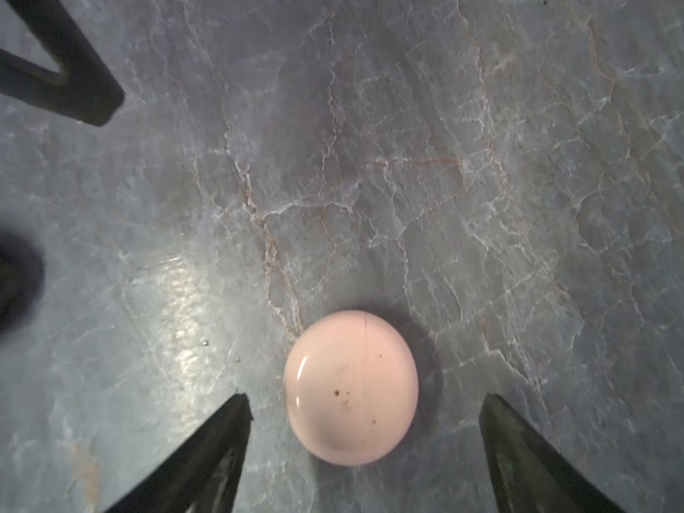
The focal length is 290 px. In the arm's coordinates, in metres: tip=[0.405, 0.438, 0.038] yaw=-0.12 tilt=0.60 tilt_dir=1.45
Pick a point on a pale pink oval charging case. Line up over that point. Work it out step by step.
Pale pink oval charging case: at (352, 380)
Going straight down, the gripper lands at: (360, 406)
Gap right in the image: about -0.003 m
Gap up in the image: about 0.008 m
Image right, in the arm's axes = (cos(yaw), sin(yaw)) = (cos(-0.12), sin(-0.12)) = (0.993, -0.120)
Image up, in the arm's axes = (-sin(yaw), cos(yaw)) = (0.120, 0.993)
Move = gap right * image right + gap up * image up = -0.003 * (0.993, -0.120) + 0.008 * (0.120, 0.993) = (-0.002, 0.008) m
Target = tip + move = (0.405, 0.438) + (-0.002, 0.008) = (0.403, 0.446) m
Distance to move = sqrt((-0.002)^2 + 0.008^2) = 0.008 m
Lined up before moving (within 0.02 m)? 0.008 < 0.02, so yes
